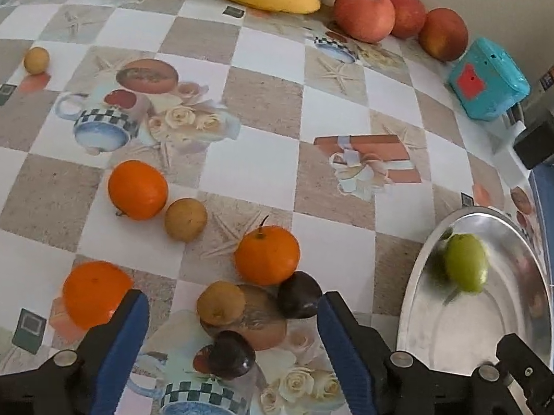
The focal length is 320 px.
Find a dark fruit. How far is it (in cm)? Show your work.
Pixel: (298, 295)
Endpoints: (299, 271), (299, 318)
Apparent span = 318 − 271 = 47 px
Actual span ≈ 2.7 cm
Distance = focal length × actual span / apparent span = 320 × 2.7 / 47 = 18.4 cm
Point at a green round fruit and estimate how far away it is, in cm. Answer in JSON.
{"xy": [466, 260], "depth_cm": 18.4}
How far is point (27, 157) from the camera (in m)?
0.20
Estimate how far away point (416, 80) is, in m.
0.30
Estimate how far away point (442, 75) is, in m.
0.32
